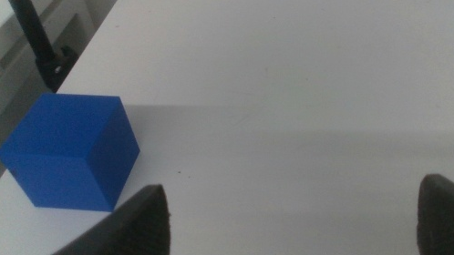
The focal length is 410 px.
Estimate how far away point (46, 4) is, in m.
0.46
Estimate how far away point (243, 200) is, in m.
0.24
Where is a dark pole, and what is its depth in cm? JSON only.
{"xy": [56, 64], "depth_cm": 42.1}
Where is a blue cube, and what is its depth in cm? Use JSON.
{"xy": [69, 150], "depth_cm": 21.2}
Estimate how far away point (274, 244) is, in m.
0.22
